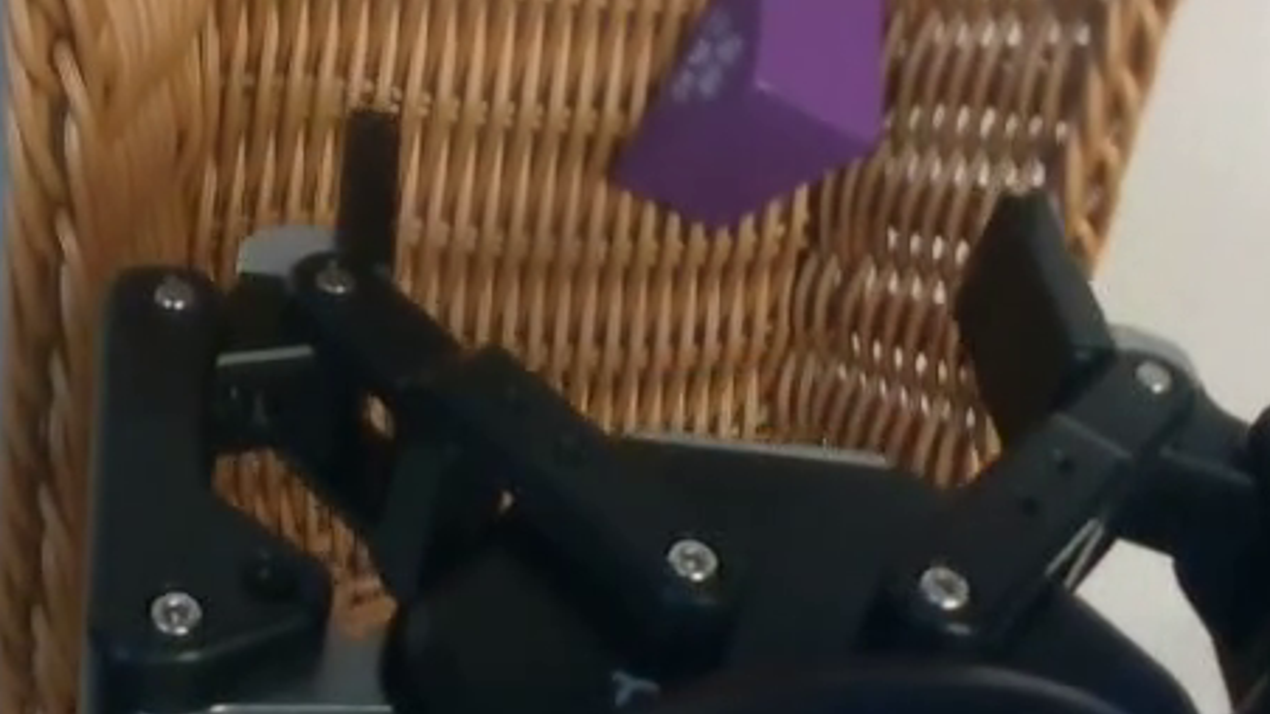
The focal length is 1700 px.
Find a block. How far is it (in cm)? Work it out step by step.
Location: (760, 66)
Edge pixels: (690, 35), (875, 142)
Apparent size = √((875 − 690)² + (142 − 35)²) = 214 px
Actual size ≈ 4.0 cm
Depth = focal length × actual size / apparent size = 1700 × 4.0 / 214 = 31.8 cm
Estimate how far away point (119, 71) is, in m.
0.272
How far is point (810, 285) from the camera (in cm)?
36.1
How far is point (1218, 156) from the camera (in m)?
0.381
